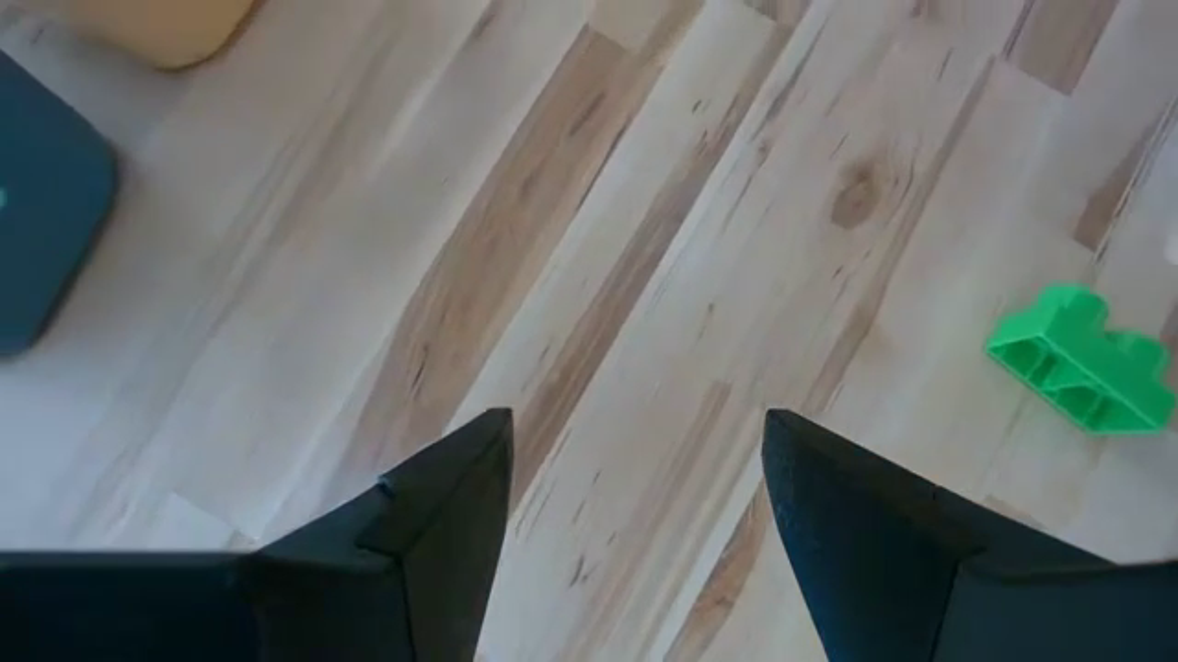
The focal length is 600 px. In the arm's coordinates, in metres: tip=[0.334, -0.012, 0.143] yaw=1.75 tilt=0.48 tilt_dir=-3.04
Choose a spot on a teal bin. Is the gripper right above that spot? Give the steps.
Teal bin: pixel (59, 177)
Spot straight below the gripper: (603, 424)
Error right in the picture ~ -0.214 m
Error up in the picture ~ 0.096 m
Picture right, in the arm's axes = (cos(yaw), sin(yaw)) = (cos(1.75), sin(1.75)) = (-0.178, 0.984)
Picture up, in the arm's axes = (-sin(yaw), cos(yaw)) = (-0.984, -0.178)
Move = error right * picture right + error up * picture up = -0.214 * (-0.178, 0.984) + 0.096 * (-0.984, -0.178) = (-0.056, -0.228) m
Target = tip + move = (0.334, -0.012) + (-0.056, -0.228) = (0.278, -0.240) m
Distance to move = sqrt((-0.056)**2 + (-0.228)**2) = 0.235 m
Lined up (within 0.02 m)? 0.235 >= 0.02, so no
